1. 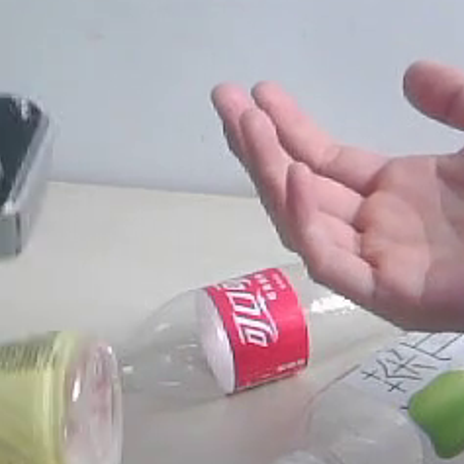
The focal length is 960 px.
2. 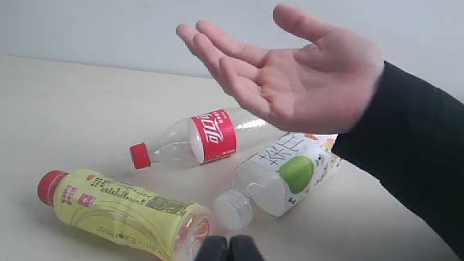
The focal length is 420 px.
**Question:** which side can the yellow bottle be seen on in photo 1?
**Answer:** left

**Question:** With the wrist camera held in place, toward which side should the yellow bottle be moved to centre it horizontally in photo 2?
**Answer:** right

